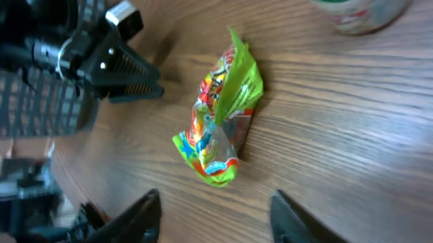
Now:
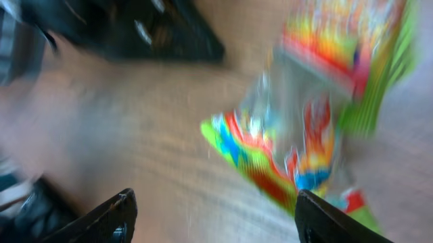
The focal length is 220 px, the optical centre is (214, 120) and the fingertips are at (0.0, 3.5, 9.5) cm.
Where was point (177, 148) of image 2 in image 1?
[169, 162]
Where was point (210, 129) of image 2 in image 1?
[178, 140]
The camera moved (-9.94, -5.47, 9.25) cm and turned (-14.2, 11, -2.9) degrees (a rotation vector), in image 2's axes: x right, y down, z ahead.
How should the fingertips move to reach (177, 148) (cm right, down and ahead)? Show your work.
Same point in image 1: (169, 162)
Lens distortion: small
With the camera's turn undone = (169, 162) rotated by (14.2, -11, 2.9) degrees = (123, 104)
Disparity in x = 123 - 177 = -54 px
Pixels from centre = 123 - 214 = -91 px
Depth = (focal length * move right - pixels from centre * move ahead) / disparity = (220 * (-9.94) - (-91) * 9.25) / (-54) = (-2186.8 - (-841.75)) / (-54) = -1345.05 / (-54) = 24.9 cm
Right of the camera = (x - centre x) * depth / focal length = (177 - 214) * 24.9 / 220 = -4.2 cm
Down from the camera = (y - centre y) * depth / focal length = (148 - 120) * 24.9 / 220 = 3.2 cm
Offset = (right, down, depth) - fingertips = (-4.2, 3.2, 24.9) - (0.0, 3.5, 9.5) = (-4.2, -0.3, 15.4) cm
Is that point where the fingertips would close? no
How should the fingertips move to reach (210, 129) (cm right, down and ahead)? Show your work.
Same point in image 1: (178, 140)
Lens distortion: small
With the camera's turn undone = (178, 140) rotated by (14.2, -11, 2.9) degrees = (132, 81)
Disparity in x = 132 - 210 = -78 px
Pixels from centre = 132 - 214 = -82 px
Depth = (focal length * move right - pixels from centre * move ahead) / disparity = (220 * (-9.94) - (-82) * 9.25) / (-78) = (-2186.8 - (-758.5)) / (-78) = -1428.3 / (-78) = 18.3 cm
Right of the camera = (x - centre x) * depth / focal length = (210 - 214) * 18.3 / 220 = -0.3 cm
Down from the camera = (y - centre y) * depth / focal length = (129 - 120) * 18.3 / 220 = 0.7 cm
Offset = (right, down, depth) - fingertips = (-0.3, 0.7, 18.3) - (0.0, 3.5, 9.5) = (-0.3, -2.8, 8.8) cm
Is that point where the fingertips would close? no
